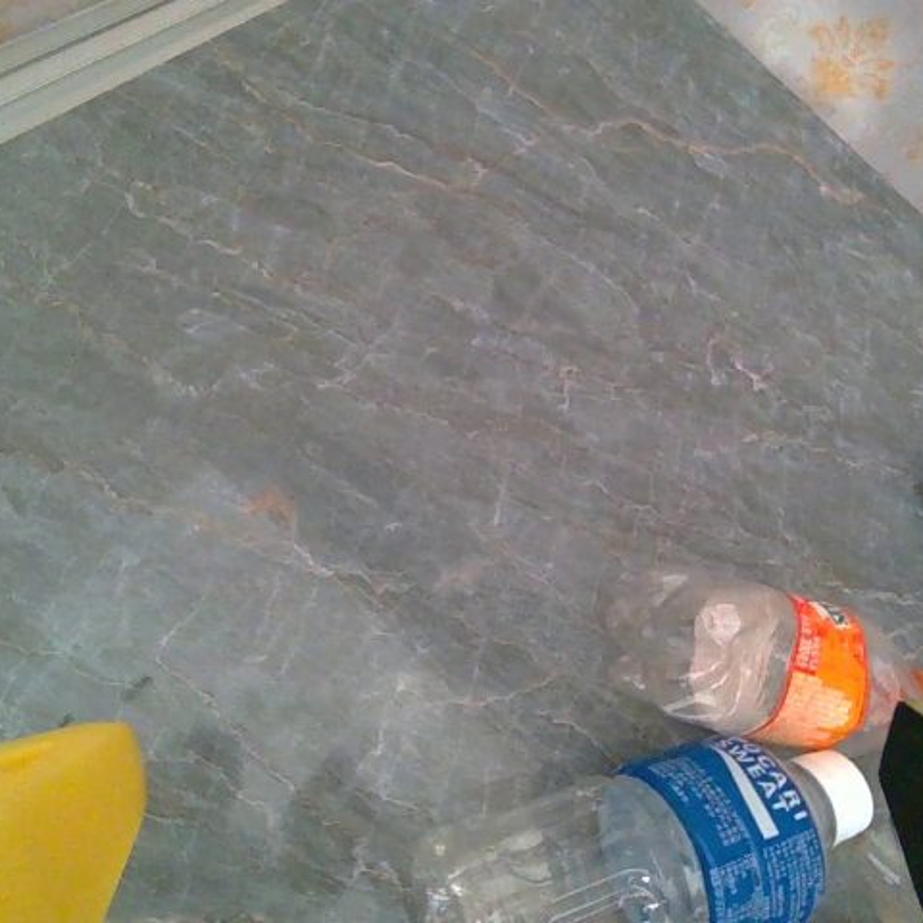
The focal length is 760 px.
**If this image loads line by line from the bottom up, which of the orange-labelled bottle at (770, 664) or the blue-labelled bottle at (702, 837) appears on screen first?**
the blue-labelled bottle

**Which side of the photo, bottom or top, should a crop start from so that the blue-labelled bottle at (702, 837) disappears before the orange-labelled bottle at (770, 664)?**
bottom

